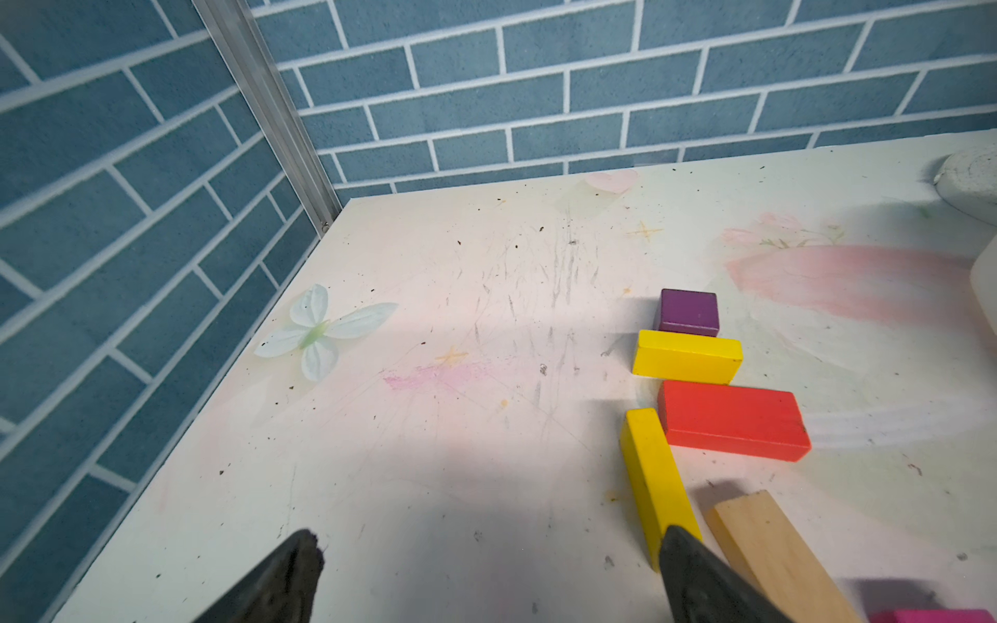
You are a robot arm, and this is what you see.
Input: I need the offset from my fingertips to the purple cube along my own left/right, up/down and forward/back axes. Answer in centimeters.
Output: right: 11.8, up: 0.6, forward: 12.5
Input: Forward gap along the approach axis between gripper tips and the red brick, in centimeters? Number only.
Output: 7.1
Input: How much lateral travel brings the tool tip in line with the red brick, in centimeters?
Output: right: 12.1
